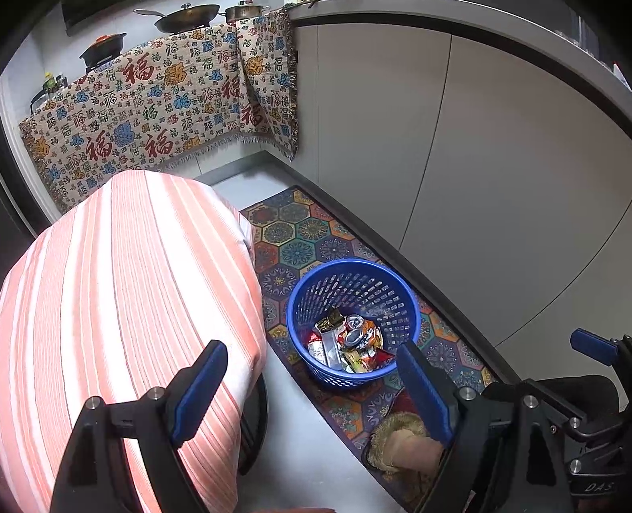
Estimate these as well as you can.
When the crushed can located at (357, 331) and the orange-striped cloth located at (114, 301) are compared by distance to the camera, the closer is the orange-striped cloth.
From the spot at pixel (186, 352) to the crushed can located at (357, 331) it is 45.5 cm.
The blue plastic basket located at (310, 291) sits 50.3 cm from the camera.
